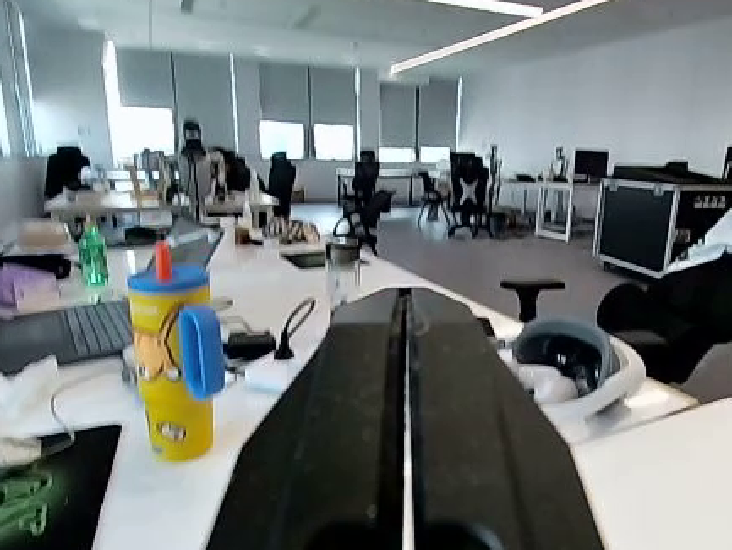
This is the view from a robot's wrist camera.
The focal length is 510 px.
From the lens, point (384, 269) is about 155.4 cm away.
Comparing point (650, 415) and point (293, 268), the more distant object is point (293, 268).
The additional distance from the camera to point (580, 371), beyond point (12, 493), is 16.6 cm.
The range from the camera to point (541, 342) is 77.1 cm.
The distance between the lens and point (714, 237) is 163.0 cm.
